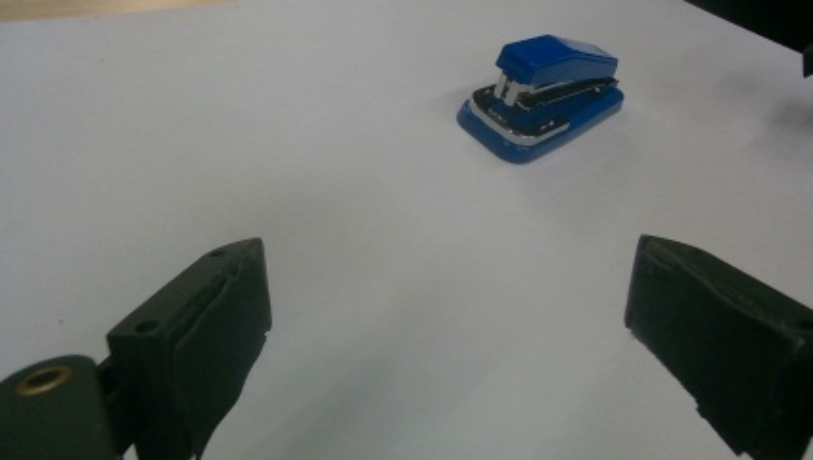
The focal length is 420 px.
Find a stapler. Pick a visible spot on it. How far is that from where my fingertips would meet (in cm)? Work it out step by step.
Where the fingertips would meet: pixel (442, 257), depth ~ 11.4 cm
Stapler: pixel (555, 94), depth ~ 25.7 cm
Forward = object depth - fingertip depth = 25.7 - 11.4 = 14.3 cm
Right of the fingertips ~ 8.2 cm
Down from the fingertips ~ -9.2 cm
Straight-line distance = sqrt(forward**2 + right**2 + down**2) = sqrt(14.3**2 + 8.2**2 + (-9.2)**2) = 18.9 cm
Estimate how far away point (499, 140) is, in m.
0.24
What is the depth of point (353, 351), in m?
0.16
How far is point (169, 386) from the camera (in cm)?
6.0
